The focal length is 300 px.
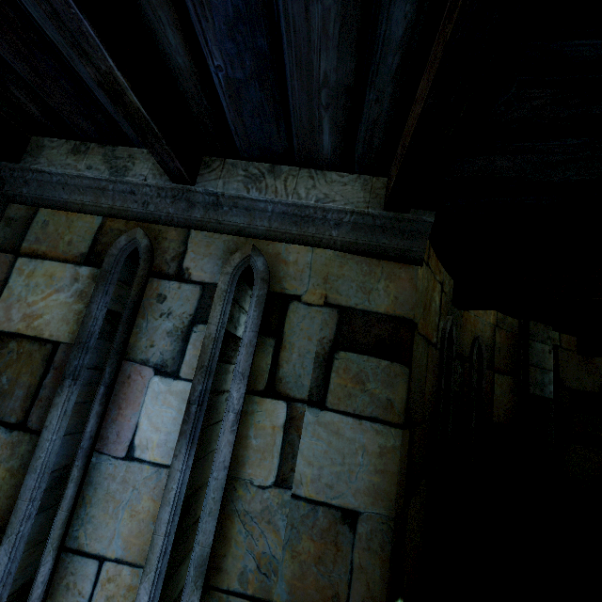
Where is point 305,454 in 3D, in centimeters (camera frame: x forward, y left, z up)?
(201, -3, -103)

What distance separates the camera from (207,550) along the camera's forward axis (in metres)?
1.87

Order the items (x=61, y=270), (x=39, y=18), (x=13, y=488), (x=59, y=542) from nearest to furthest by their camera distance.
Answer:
1. (x=39, y=18)
2. (x=59, y=542)
3. (x=13, y=488)
4. (x=61, y=270)

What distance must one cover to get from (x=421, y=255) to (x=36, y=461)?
122 inches

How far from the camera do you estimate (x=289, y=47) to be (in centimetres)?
151

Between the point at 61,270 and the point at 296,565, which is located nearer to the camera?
the point at 296,565

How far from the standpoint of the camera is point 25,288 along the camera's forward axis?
2439 mm

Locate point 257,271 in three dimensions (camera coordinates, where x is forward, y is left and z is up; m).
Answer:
(2.34, 0.34, 0.23)

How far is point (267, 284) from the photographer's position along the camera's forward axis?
2.28 meters

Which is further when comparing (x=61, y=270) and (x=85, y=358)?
(x=61, y=270)

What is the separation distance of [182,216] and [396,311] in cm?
186

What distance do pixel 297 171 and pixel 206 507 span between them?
96.7 inches

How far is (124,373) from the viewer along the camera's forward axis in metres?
2.22

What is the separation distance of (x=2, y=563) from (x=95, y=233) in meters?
2.33

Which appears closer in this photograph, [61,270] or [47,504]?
[47,504]

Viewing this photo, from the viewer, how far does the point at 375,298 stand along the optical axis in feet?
7.43

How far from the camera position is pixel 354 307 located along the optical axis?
88.7 inches

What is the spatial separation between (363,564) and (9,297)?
10.6 feet

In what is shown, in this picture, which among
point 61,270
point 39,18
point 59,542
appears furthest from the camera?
point 61,270

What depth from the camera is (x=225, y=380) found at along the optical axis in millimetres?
2467

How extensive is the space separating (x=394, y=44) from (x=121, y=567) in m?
3.33

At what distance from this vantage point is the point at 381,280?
2299mm

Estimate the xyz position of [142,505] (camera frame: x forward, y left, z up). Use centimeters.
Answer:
(199, 105, -135)
